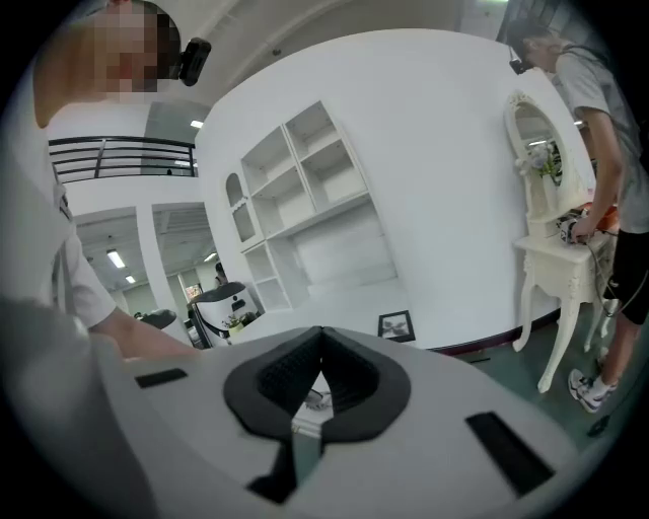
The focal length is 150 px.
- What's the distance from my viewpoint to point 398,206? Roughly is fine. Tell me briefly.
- 0.85 meters, roughly.
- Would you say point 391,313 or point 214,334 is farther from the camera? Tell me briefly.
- Point 214,334.
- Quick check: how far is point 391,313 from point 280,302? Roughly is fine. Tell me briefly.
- 0.93 meters
